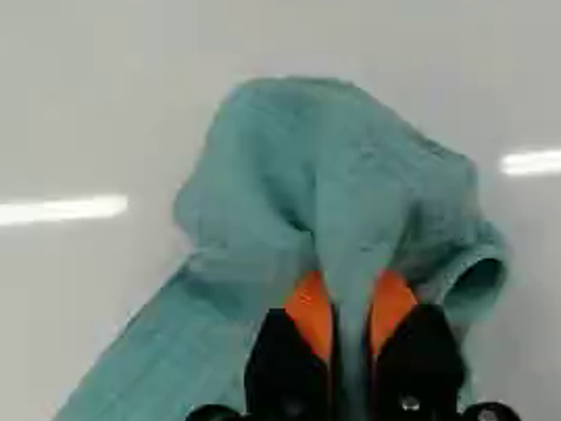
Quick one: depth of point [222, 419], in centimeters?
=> 12.7cm
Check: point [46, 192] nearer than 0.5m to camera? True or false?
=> True
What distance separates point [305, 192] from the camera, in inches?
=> 6.4in
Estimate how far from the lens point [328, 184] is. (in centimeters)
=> 15.1cm
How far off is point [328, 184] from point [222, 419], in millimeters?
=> 71mm
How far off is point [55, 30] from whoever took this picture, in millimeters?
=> 293mm
